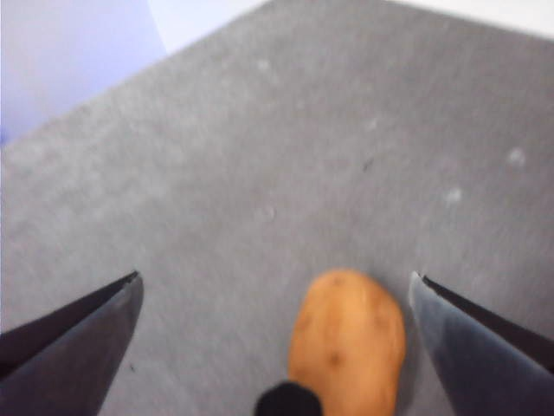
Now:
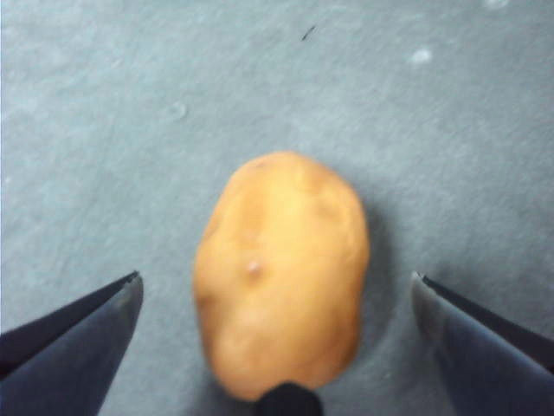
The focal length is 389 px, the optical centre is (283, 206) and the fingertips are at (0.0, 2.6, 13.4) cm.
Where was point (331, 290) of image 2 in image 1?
[381, 376]
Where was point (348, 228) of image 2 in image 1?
[394, 335]
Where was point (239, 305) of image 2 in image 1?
[324, 378]
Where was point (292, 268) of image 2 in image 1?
[358, 359]
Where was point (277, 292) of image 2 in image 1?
[349, 373]
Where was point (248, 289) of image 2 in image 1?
[330, 369]
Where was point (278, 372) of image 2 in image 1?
out of view
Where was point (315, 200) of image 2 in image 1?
[374, 316]
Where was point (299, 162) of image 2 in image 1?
[362, 285]
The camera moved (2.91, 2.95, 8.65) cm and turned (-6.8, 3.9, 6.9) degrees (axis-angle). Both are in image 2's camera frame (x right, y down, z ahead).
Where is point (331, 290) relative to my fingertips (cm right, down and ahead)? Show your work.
Same point in image 1: (381, 376)
Lens distortion: small, but the point shifts too little to triangulate reliably
Depth: about 12.3 cm
Right of the camera = (x - centre x) * depth / focal length = (331 - 283) * 12.3 / 389 = 1.5 cm
Down from the camera = (y - centre y) * depth / focal length = (290 - 206) * 12.3 / 389 = 2.7 cm
Offset = (right, down, depth) - fingertips = (1.5, 2.7, 12.3) - (0.0, 2.6, 13.4) = (1.5, 0.1, -1.1) cm
Between the fingers? yes
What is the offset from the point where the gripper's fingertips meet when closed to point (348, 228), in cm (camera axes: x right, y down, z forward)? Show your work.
Same point in image 1: (394, 335)
Lens distortion: small
With the camera's turn undone = (394, 335) rotated by (6.8, -3.9, -6.9) degrees = (374, 272)
Shift in y = 272 - 228 = 44 px
Pixels from centre = 272 - 206 = 66 px
Depth = (focal length * move down - pixels from centre * move ahead) / shift = (389 * 2.95 - 66 * 8.65) / 44 = (1147.55 - 570.9) / 44 = 576.65 / 44 = 13.1 cm
Right of the camera = (x - centre x) * depth / focal length = (348 - 283) * 13.1 / 389 = 2.2 cm
Down from the camera = (y - centre y) * depth / focal length = (228 - 206) * 13.1 / 389 = 0.7 cm
Offset = (right, down, depth) - fingertips = (2.2, 0.7, 13.1) - (0.0, 2.6, 13.4) = (2.2, -1.9, -0.3) cm
Between the fingers? no
